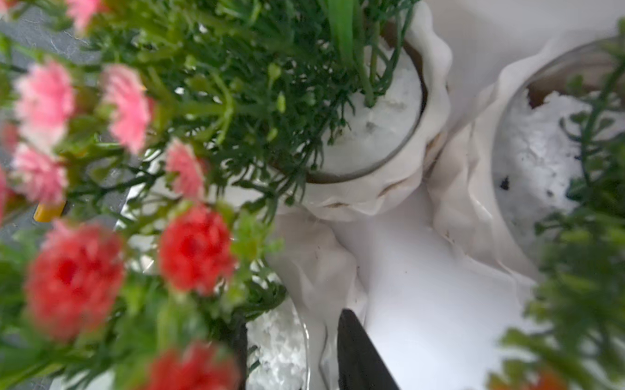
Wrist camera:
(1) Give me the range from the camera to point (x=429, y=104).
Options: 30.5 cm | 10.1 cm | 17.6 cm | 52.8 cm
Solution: 10.1 cm
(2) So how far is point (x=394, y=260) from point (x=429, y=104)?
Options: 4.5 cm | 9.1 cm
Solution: 9.1 cm
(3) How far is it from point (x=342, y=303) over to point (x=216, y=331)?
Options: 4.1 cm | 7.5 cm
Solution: 7.5 cm
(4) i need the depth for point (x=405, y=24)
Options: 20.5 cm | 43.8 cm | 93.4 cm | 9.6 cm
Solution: 9.6 cm
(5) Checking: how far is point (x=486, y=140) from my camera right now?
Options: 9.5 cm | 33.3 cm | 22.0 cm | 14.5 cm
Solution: 9.5 cm
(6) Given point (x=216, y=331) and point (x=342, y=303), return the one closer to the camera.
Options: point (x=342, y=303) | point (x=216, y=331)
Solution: point (x=216, y=331)
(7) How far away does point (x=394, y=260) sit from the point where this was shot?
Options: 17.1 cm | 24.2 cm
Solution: 17.1 cm
